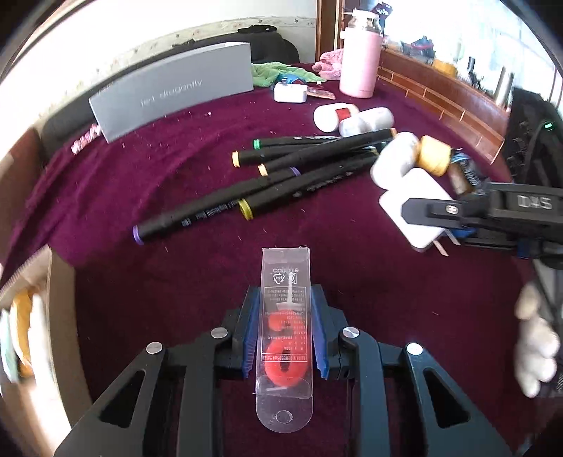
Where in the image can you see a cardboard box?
(39, 316)

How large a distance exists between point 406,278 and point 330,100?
0.305 meters

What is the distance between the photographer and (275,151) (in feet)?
0.619

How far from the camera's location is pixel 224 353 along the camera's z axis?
0.224 feet

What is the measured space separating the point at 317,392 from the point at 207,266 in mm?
104

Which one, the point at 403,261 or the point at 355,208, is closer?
the point at 403,261

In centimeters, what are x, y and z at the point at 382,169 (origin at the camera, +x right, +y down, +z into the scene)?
(8.8, -6.0, 16.9)

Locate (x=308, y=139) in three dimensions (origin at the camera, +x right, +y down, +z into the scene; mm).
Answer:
(25, -97, 196)

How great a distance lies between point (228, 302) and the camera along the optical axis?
0.124m

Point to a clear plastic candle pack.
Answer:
[284,338]

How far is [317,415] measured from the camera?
8.6 cm

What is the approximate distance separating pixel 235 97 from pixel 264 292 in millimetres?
340

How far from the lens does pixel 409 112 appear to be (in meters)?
0.296

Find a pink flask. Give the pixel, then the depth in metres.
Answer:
(361, 63), 0.260 metres

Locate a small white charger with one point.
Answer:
[290, 93]

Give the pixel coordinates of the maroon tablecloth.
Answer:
(176, 267)

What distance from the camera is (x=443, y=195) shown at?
5.13 inches

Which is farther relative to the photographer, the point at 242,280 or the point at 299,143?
the point at 299,143

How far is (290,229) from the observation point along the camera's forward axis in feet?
0.506

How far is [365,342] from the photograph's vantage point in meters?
0.069

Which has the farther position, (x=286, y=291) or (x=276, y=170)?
(x=276, y=170)

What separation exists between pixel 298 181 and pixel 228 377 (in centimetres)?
14.2
